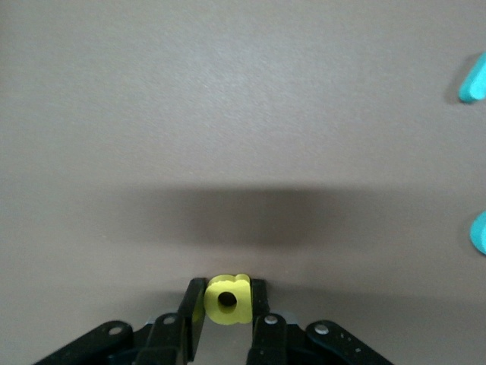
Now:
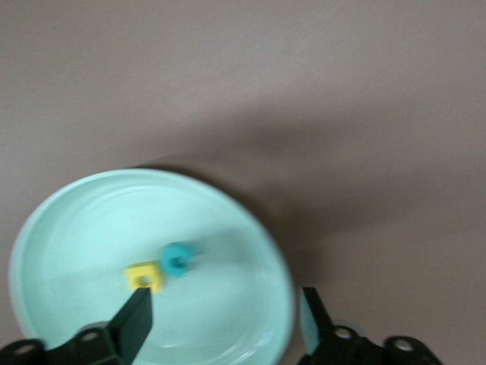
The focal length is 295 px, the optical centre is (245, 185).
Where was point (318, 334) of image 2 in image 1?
on the gripper
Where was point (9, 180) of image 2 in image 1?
out of view
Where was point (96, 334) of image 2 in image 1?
on the gripper
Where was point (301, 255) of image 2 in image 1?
out of view
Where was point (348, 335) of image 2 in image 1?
on the gripper
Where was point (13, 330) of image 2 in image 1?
out of view
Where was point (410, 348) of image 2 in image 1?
on the gripper
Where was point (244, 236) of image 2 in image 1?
out of view
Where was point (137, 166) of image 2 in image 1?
out of view
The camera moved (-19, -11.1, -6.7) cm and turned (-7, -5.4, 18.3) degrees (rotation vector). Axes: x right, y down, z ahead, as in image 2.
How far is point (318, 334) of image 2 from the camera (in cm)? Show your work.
In image 1: it moves with the camera, so can't triangulate
Estimated depth ≈ 11.5 cm
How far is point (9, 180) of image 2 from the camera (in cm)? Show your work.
In image 1: out of view, so can't triangulate
Estimated depth ≈ 21.1 cm
